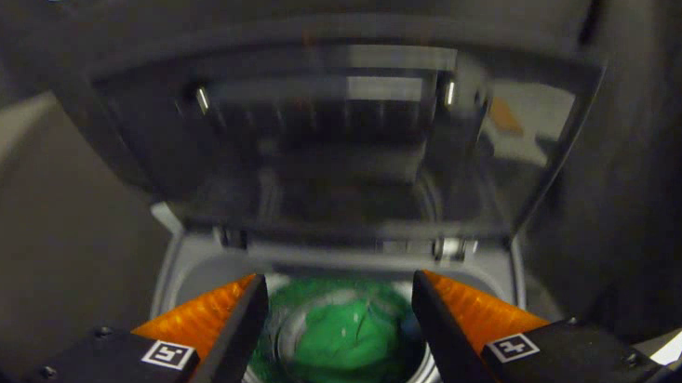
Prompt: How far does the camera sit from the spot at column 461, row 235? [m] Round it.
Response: The spot at column 461, row 235 sits about 0.30 meters away.

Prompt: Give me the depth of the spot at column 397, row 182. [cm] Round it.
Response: About 24 centimeters from the camera.

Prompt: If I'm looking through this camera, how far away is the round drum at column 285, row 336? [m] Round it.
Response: Its depth is about 0.27 meters.

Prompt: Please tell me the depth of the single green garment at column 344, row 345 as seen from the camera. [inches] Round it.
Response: Depth: 10 inches.

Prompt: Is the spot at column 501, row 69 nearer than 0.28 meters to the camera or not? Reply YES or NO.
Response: YES

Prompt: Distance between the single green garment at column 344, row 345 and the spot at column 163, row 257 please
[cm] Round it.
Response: ~25 centimeters

